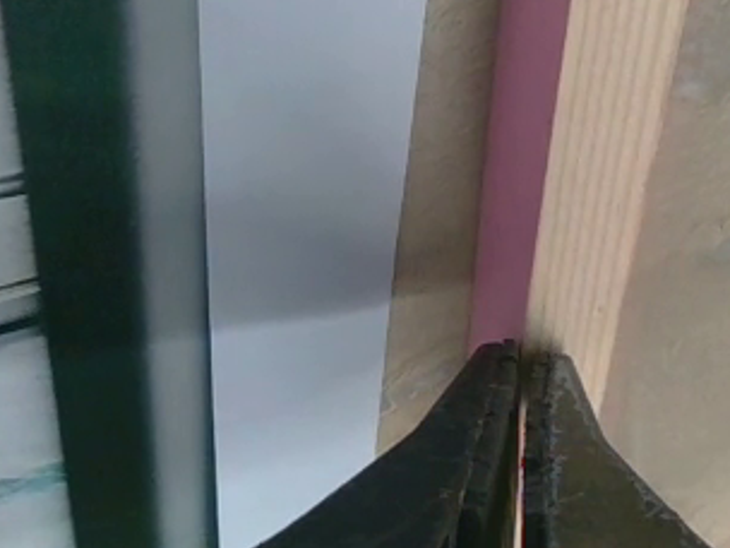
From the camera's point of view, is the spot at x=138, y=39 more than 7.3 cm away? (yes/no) yes
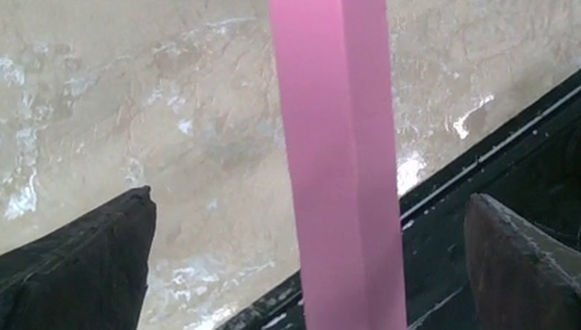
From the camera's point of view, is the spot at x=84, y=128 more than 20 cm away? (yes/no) yes
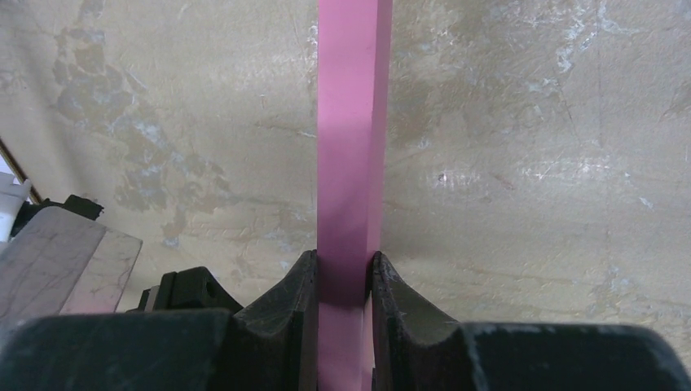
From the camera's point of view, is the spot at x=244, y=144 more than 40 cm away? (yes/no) no
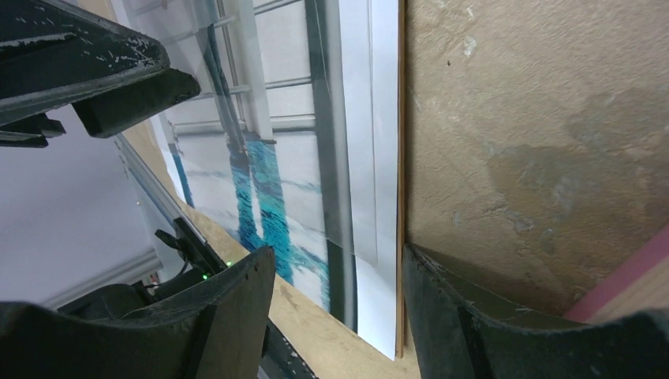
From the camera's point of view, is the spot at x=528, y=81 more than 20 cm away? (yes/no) no
